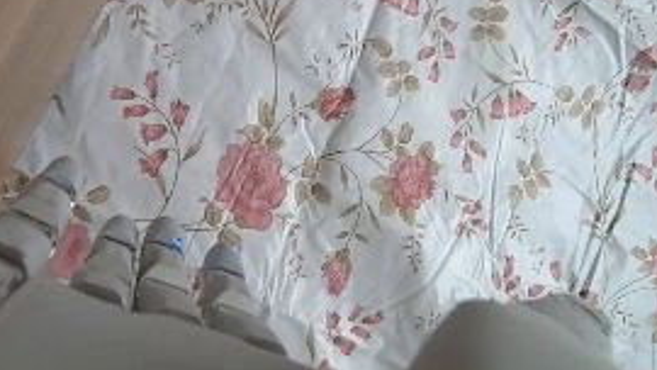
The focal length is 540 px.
The image puts the point at (538, 220) at a depth of 67.5 cm.
The point at (23, 8) and the point at (295, 230) differ in depth, and the closer of them is the point at (23, 8).
The nearer to the camera, of the point at (251, 166) and the point at (536, 35), is the point at (251, 166).
